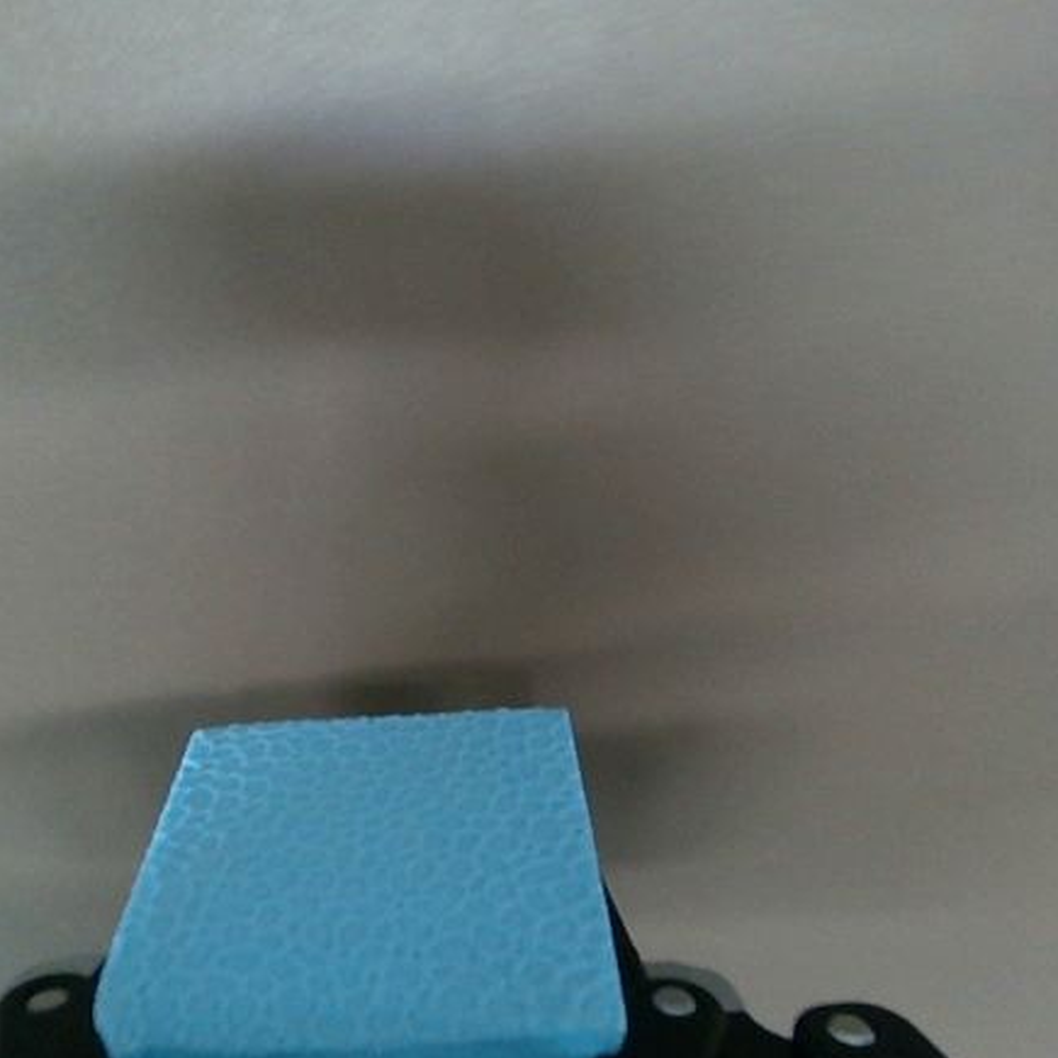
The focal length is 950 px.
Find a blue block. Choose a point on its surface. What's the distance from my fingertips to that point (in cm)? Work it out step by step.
Where the fingertips would meet: pixel (391, 904), depth ~ 16.4 cm
Blue block: pixel (363, 932), depth ~ 10.9 cm
Forward = object depth - fingertip depth = 10.9 - 16.4 = -5.5 cm
Right of the fingertips ~ 0.0 cm
Down from the fingertips ~ -1.7 cm
Distance = sqrt(forward**2 + right**2 + down**2) = sqrt((-5.5)**2 + 0.0**2 + (-1.7)**2) = 5.8 cm
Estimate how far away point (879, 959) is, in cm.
20.4
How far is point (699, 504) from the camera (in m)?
0.15
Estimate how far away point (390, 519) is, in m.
0.15
